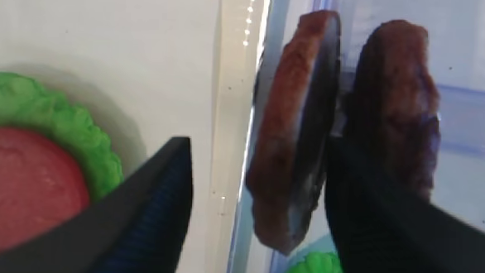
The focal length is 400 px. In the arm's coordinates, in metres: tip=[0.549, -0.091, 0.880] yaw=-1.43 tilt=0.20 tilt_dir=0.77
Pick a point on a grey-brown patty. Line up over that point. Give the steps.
Grey-brown patty: at (294, 135)
Where the gripper would land: (258, 162)
Error right in the picture ≈ 0.010 m
Error up in the picture ≈ 0.010 m
Picture right, in the arm's axes = (cos(yaw), sin(yaw)) = (cos(-1.43), sin(-1.43)) = (0.140, -0.990)
Picture up, in the arm's axes = (-sin(yaw), cos(yaw)) = (0.990, 0.140)
Move = error right × picture right + error up × picture up = 0.010 × (0.140, -0.990) + 0.010 × (0.990, 0.140) = (0.011, -0.009) m
Target = tip + move = (0.549, -0.091) + (0.011, -0.009) = (0.560, -0.100) m
Length of the move = √(0.011² + (-0.009)²) = 0.014 m
Lined up to begin with (within 0.02 m)? 0.014 < 0.02, so yes
